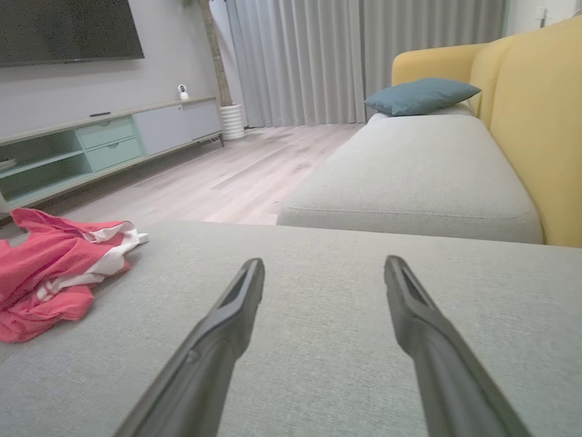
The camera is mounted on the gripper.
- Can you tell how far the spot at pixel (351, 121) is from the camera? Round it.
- approx. 148 inches
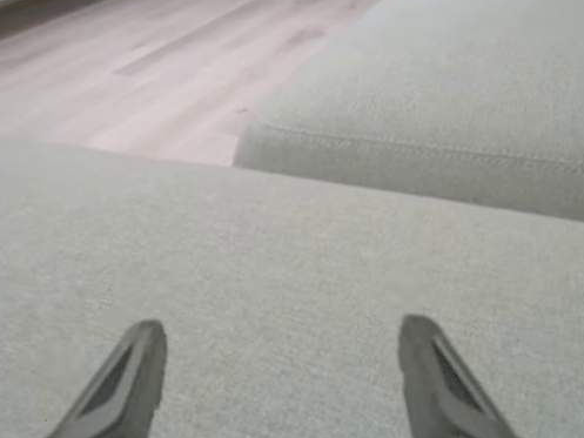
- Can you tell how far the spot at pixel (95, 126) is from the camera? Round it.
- approx. 60 inches
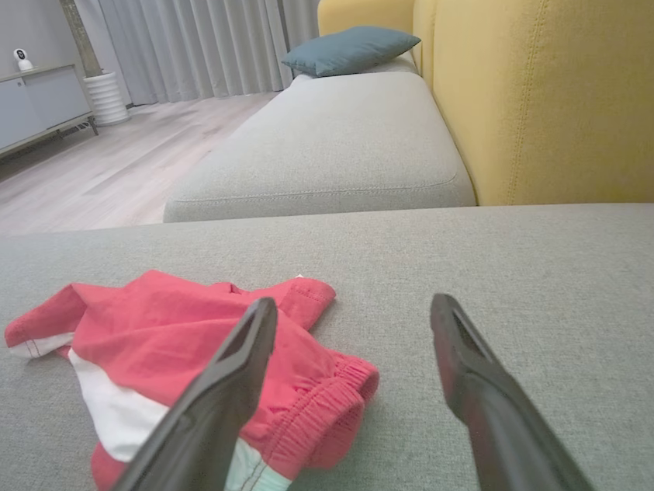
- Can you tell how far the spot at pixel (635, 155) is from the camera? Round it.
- approx. 19 inches
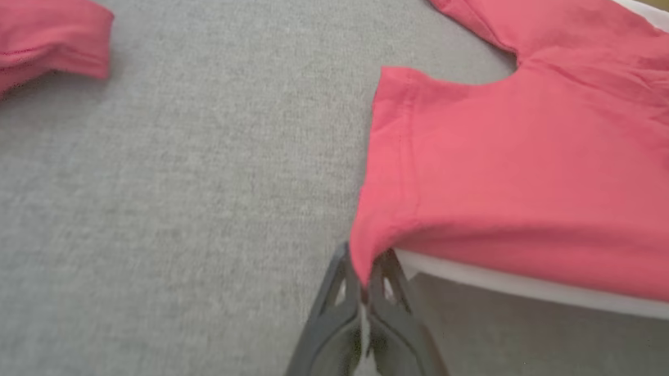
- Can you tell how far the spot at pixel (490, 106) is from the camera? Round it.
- approx. 8 inches
